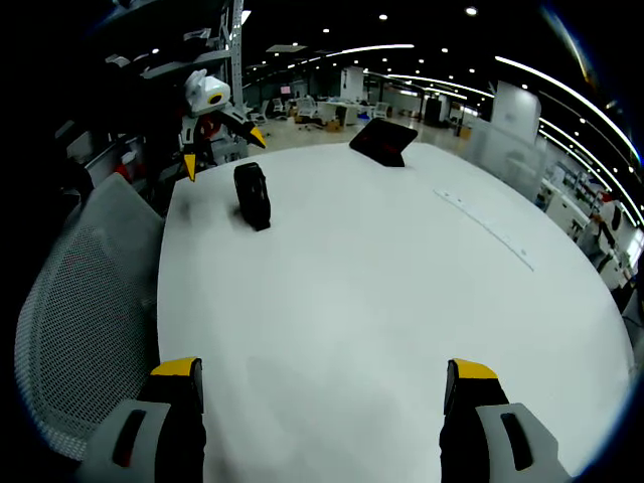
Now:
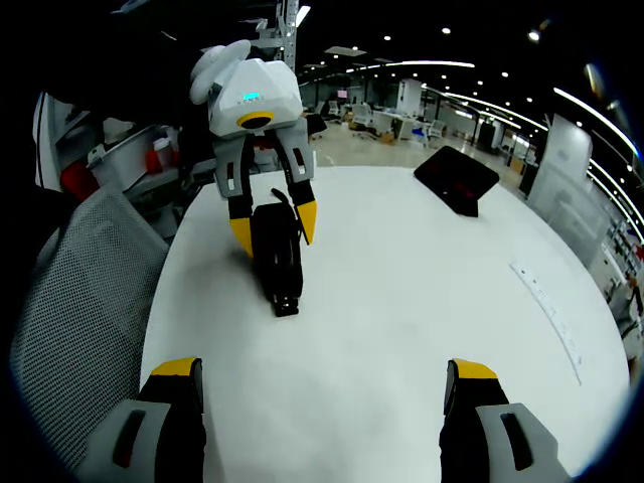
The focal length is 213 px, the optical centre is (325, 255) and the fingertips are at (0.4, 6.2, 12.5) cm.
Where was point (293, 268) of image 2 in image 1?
[264, 201]
